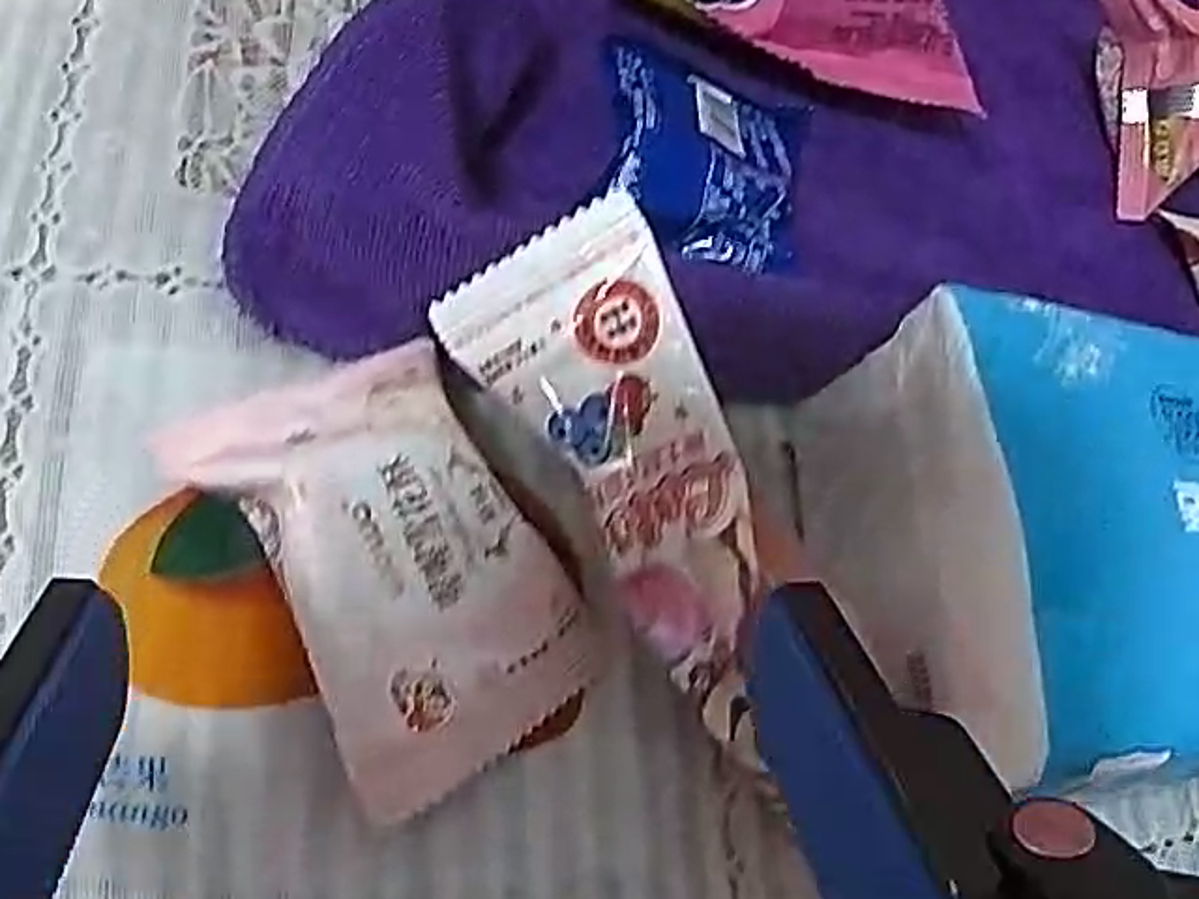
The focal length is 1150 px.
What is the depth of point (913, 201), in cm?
27.4
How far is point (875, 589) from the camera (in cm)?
18.8
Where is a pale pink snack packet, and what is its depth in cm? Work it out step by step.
Location: (441, 622)
Opposite edges: (294, 619), (506, 491)
Apparent span = √((506 - 294)² + (619 - 491)²) = 248 px
True span ≈ 3.9 cm
Distance from the camera = focal length × true span / apparent span = 1150 × 3.9 / 248 = 18.1 cm
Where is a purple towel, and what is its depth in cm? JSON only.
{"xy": [452, 124], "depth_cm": 20.0}
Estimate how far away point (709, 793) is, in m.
0.18
